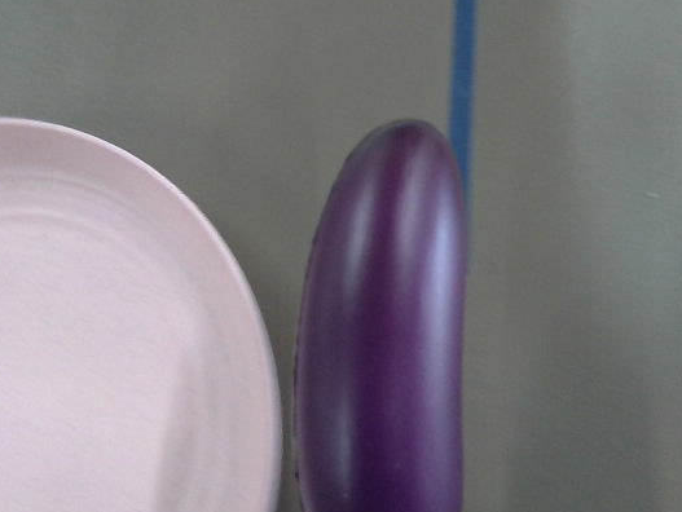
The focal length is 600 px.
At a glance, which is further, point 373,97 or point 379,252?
point 373,97

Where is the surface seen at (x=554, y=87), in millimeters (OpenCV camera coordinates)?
(96, -76, 269)

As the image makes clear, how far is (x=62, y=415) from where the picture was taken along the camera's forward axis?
23.8cm

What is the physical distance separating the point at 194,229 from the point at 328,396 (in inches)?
4.87

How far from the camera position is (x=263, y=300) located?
0.827ft

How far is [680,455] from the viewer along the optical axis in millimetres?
230

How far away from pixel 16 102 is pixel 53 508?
18.2 centimetres

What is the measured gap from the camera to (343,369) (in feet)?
0.409

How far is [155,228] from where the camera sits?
245mm

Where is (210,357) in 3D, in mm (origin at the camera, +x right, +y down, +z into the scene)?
(-50, 39, 234)

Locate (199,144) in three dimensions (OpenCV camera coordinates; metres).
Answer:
(-0.064, -0.051, 0.272)

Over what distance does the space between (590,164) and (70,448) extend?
24.3cm

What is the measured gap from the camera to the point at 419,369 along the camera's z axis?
4.89 inches

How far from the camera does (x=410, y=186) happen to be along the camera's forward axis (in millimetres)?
139

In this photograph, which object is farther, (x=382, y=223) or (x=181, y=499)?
(x=181, y=499)

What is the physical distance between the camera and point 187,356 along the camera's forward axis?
238mm

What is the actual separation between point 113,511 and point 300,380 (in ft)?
0.457

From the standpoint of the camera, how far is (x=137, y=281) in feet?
0.815

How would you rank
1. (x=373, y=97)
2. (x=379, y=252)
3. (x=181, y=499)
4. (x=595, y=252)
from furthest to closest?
(x=373, y=97), (x=595, y=252), (x=181, y=499), (x=379, y=252)

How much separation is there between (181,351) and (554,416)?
14.8 centimetres

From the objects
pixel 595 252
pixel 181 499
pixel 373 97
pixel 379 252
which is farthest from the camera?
pixel 373 97

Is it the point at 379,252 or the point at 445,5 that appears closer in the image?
the point at 379,252

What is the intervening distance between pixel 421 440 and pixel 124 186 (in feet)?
0.569
